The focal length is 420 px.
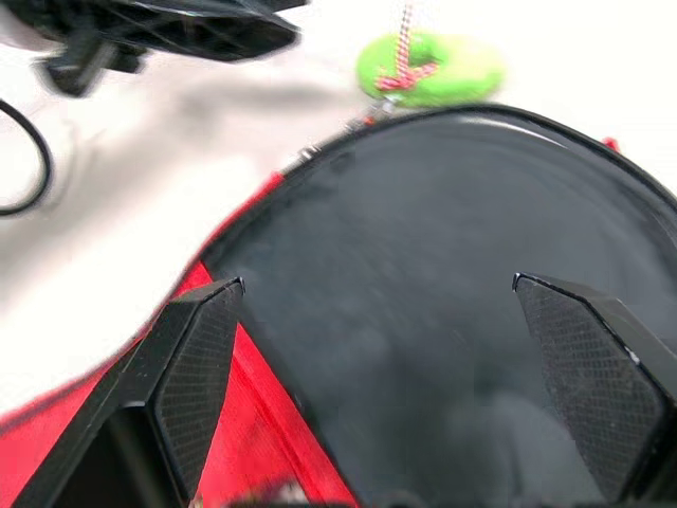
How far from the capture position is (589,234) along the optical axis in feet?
0.565

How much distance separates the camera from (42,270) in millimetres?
229

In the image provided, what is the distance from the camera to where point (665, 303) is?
0.496ft

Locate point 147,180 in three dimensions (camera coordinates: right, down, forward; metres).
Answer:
(-0.113, -0.045, 0.252)

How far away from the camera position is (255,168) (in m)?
0.233

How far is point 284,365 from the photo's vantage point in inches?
6.52

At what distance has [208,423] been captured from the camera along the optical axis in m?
0.079

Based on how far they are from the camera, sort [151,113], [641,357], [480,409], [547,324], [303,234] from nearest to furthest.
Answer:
1. [641,357]
2. [547,324]
3. [480,409]
4. [303,234]
5. [151,113]

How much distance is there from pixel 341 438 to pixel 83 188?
0.220 meters

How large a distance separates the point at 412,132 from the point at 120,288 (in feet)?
0.558

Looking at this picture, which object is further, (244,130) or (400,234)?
(244,130)

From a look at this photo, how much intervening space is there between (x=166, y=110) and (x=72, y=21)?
12.2 centimetres

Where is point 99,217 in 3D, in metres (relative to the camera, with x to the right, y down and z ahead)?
(-0.138, -0.022, 0.244)

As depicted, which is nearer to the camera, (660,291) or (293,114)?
(660,291)

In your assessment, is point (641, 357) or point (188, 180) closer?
point (641, 357)

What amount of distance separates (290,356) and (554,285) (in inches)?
4.22

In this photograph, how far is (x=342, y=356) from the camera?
0.165 metres

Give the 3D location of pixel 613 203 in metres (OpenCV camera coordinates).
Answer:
(0.119, -0.021, 0.175)

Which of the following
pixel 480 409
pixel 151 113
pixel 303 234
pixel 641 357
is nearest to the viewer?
pixel 641 357

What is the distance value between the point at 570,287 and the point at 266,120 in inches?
8.30

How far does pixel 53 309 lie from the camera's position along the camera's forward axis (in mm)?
215

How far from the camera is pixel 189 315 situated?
0.076 meters

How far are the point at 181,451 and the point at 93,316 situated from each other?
0.172 metres
